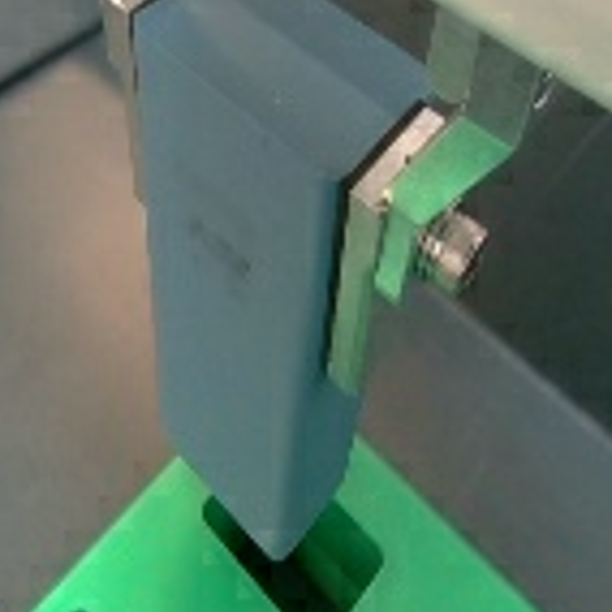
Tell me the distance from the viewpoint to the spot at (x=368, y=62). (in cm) 12.5 centimetres
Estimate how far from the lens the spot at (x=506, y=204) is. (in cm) 30.2 centimetres
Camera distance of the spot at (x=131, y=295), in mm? 327 millimetres
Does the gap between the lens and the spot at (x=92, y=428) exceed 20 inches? no
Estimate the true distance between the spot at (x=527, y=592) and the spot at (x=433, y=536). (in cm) 7.0 centimetres
